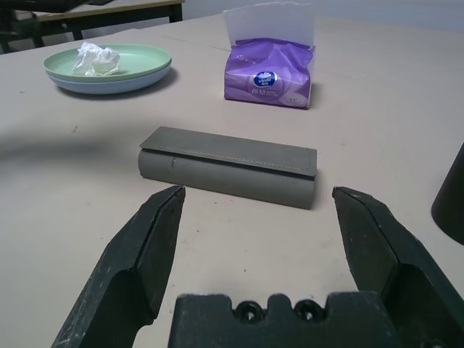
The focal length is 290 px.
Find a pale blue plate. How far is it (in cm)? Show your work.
Location: (112, 87)
Edge pixels: (59, 85), (162, 77)
Size in the image = √((162 − 59)² + (85 − 77)²) = 103 px
True size ≈ 14.1 cm
Depth = focal length × true size ÷ size in the image = 290 × 14.1 ÷ 103 = 39.7 cm
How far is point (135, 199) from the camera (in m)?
0.23
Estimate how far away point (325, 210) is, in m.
0.23
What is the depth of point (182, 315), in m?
0.06
